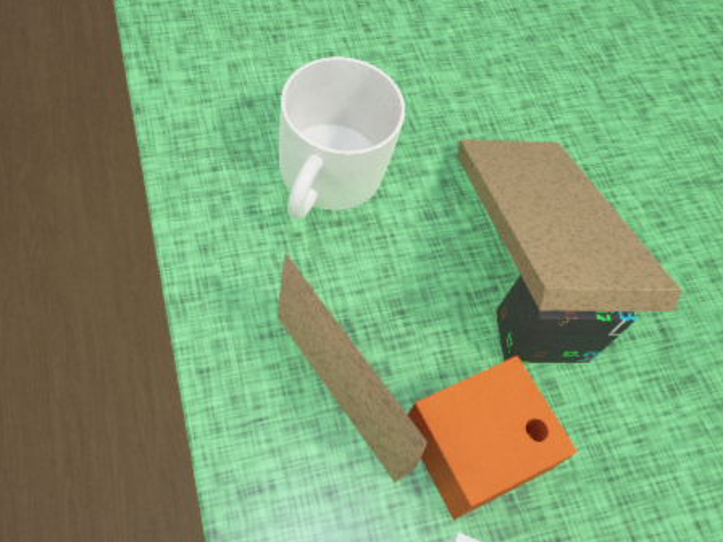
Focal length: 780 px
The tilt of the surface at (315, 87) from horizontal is 89°.
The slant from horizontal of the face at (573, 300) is 61°.
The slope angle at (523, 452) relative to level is 0°.
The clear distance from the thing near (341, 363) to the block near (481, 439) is 0.4 centimetres.
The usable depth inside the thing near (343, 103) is 6.6 centimetres.
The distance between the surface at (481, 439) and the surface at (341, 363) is 8.4 centimetres.
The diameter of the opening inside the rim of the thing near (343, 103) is 7.4 centimetres.
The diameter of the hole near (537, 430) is 1.3 centimetres.
